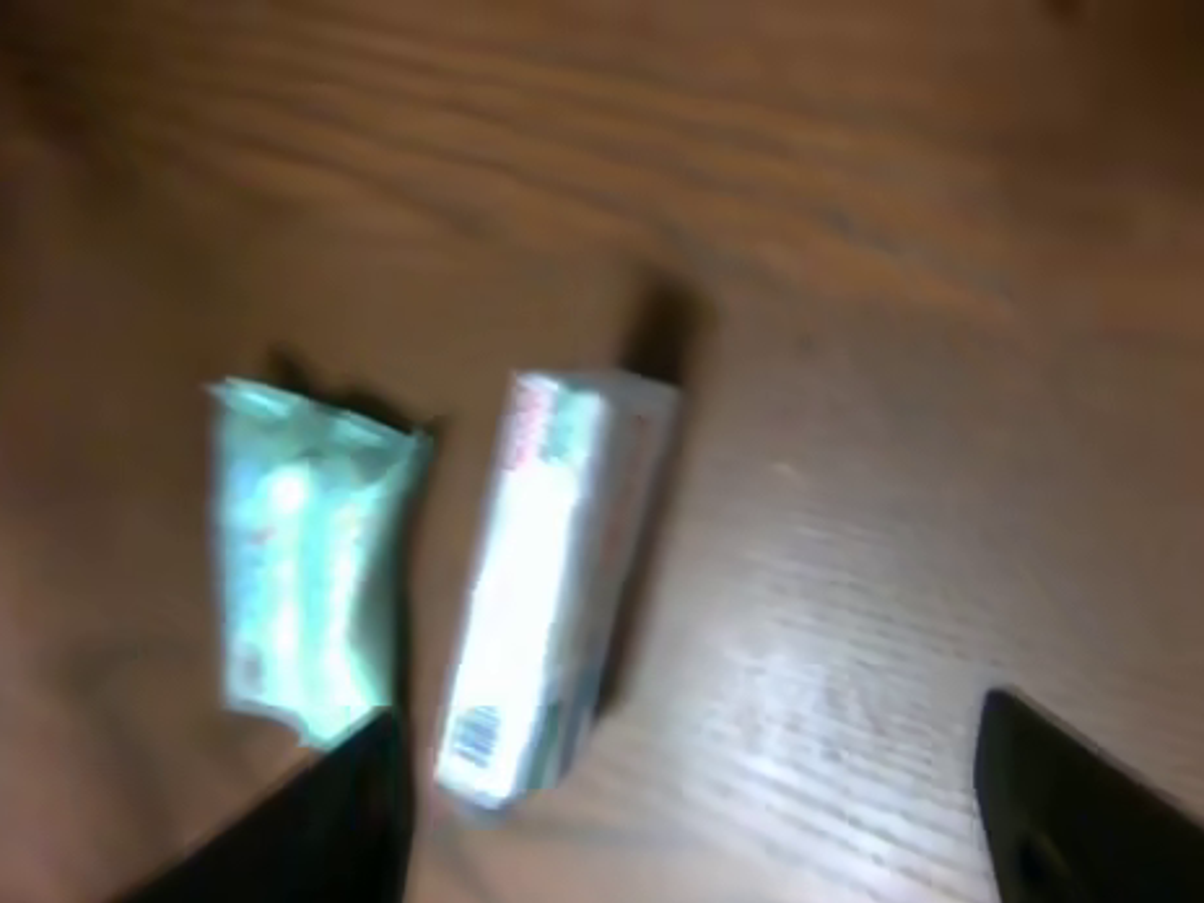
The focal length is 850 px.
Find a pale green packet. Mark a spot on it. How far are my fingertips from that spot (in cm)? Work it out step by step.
Where the fingertips would meet: pixel (673, 773), depth ≈ 9.5 cm
Pale green packet: pixel (315, 465), depth ≈ 27.1 cm
Forward = object depth − fingertip depth = 27.1 − 9.5 = 17.6 cm
Right of the fingertips ≈ -11.6 cm
Down from the fingertips ≈ -3.4 cm
Straight-line distance = √(forward² + right² + down²) = √(17.6² + (-11.6)² + (-3.4)²) = 21.4 cm
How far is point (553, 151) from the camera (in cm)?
24.9
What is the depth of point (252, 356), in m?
0.304
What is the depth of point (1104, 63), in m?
0.195
